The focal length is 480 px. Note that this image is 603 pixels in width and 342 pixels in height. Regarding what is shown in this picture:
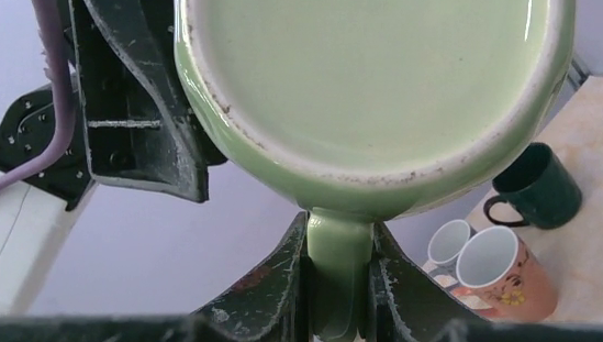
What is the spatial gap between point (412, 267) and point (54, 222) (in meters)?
0.289

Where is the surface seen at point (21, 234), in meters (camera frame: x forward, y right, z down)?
(0.327, -0.178, 0.041)

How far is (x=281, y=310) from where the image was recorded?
7.7cm

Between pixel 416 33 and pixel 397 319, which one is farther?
pixel 416 33

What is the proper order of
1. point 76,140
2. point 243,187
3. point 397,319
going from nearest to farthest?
point 397,319 → point 76,140 → point 243,187

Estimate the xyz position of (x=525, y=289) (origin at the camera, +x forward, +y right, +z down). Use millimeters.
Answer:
(487, 240, 127)

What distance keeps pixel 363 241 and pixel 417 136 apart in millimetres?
27

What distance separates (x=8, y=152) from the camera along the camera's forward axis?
29.9 centimetres

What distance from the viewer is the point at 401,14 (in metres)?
0.093

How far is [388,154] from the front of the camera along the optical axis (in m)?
0.090

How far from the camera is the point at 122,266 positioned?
729mm

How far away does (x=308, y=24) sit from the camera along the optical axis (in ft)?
0.315

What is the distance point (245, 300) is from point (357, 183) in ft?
0.094

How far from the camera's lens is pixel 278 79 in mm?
95

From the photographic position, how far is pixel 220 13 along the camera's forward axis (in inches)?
3.86

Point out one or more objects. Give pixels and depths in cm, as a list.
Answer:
- dark green mug (534, 186): 55.2 cm

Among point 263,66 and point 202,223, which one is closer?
point 263,66

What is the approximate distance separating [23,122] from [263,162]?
25.1 centimetres
